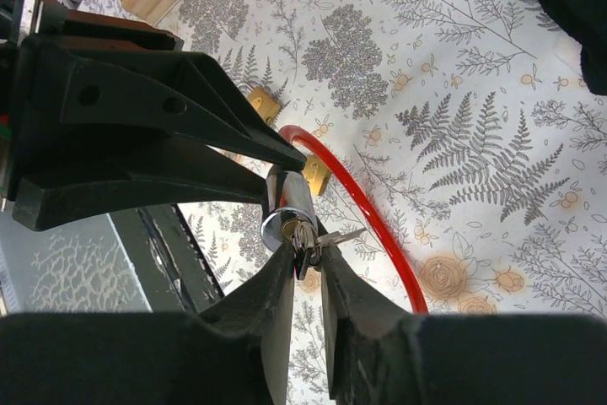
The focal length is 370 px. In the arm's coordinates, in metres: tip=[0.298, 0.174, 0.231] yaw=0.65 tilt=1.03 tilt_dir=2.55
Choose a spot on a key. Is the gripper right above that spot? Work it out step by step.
Key: pixel (308, 240)
Spot straight below the gripper: (425, 239)
Error right in the image ~ 0.004 m
Error up in the image ~ 0.004 m
Image right, in the arm's axes = (cos(yaw), sin(yaw)) = (cos(0.65), sin(0.65)) = (0.796, 0.605)
Image up, in the arm's axes = (-sin(yaw), cos(yaw)) = (-0.605, 0.796)
Move = error right * image right + error up * image up = 0.004 * (0.796, 0.605) + 0.004 * (-0.605, 0.796) = (0.001, 0.006) m
Target = tip + move = (0.298, 0.174) + (0.001, 0.006) = (0.299, 0.180) m
Length of the move = sqrt(0.001**2 + 0.006**2) = 0.006 m
Lined up (within 0.02 m)? 0.006 < 0.02, so yes
